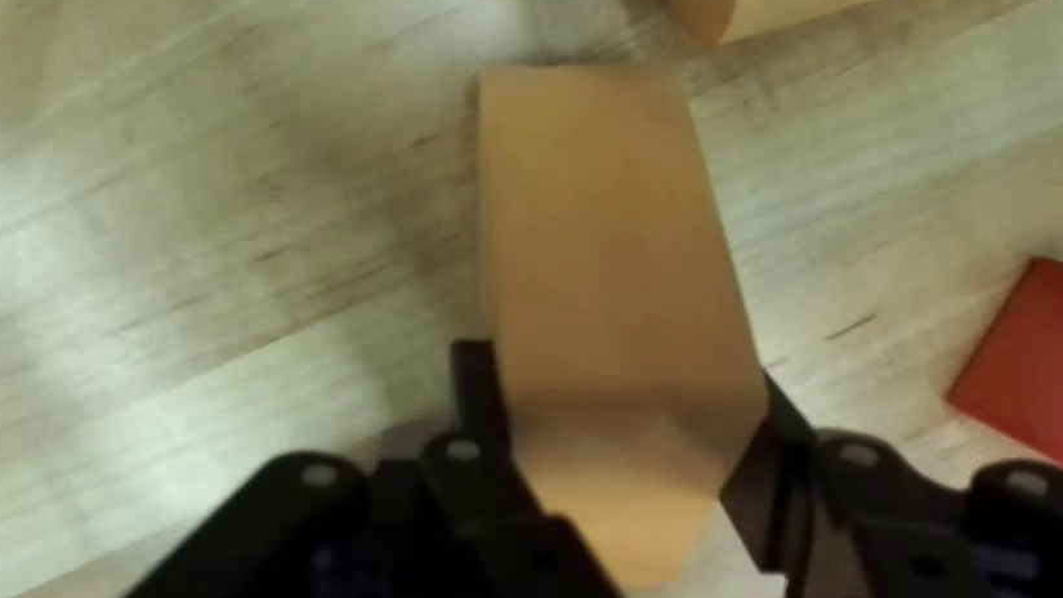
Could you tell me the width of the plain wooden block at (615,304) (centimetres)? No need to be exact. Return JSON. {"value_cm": 4}
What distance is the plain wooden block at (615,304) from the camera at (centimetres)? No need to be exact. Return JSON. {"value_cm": 14}
